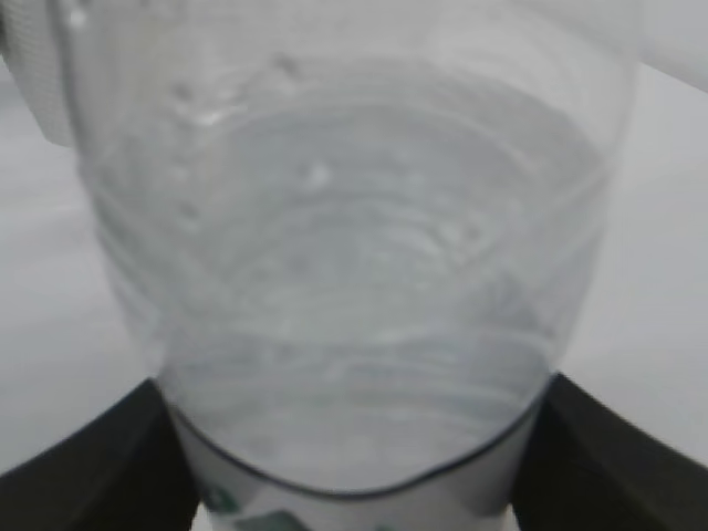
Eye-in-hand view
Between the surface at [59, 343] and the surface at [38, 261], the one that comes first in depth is the surface at [59, 343].
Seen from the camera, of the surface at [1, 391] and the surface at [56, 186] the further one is the surface at [56, 186].
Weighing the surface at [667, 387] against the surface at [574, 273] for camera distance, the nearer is the surface at [667, 387].
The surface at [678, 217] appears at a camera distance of 0.299 m.
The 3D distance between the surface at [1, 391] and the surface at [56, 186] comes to 0.162 m.
